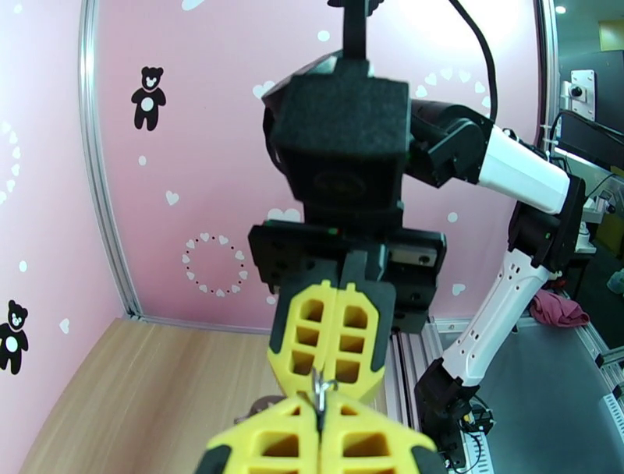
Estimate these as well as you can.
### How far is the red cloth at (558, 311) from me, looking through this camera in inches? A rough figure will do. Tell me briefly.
The camera is separated from the red cloth at (558, 311) by 25 inches.

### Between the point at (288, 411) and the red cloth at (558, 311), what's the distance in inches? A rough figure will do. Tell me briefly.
The Euclidean distance from the point at (288, 411) to the red cloth at (558, 311) measures 33 inches.

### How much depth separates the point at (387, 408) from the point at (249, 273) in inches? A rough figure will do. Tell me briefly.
The range offset of the point at (249, 273) beyond the point at (387, 408) is 8 inches.

